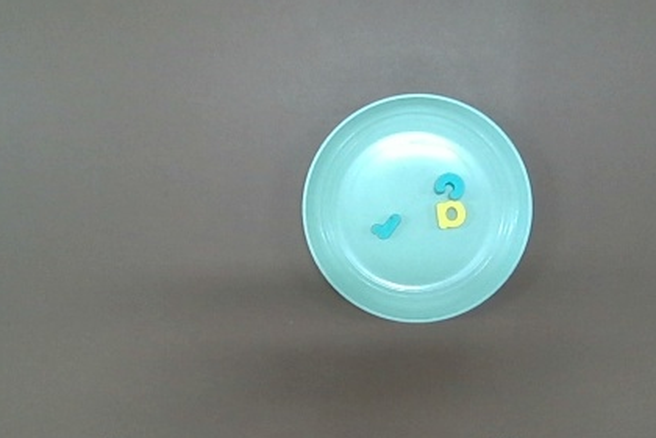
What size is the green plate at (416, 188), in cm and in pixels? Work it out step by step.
Actual span ≈ 19.6 cm
Edges: (303, 208), (531, 208)
Span in the image = 531 − 303 = 228 px
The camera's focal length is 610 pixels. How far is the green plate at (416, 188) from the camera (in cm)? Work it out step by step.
Distance = focal length × actual span / span in the image = 610 × 19.6 / 228 = 52.4 cm
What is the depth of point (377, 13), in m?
0.530
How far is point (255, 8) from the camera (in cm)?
53.5
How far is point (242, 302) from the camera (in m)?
0.563
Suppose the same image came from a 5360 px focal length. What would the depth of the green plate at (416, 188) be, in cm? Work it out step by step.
Distance = focal length × actual span / span in the image = 5360 × 19.6 / 228 = 460.8 cm
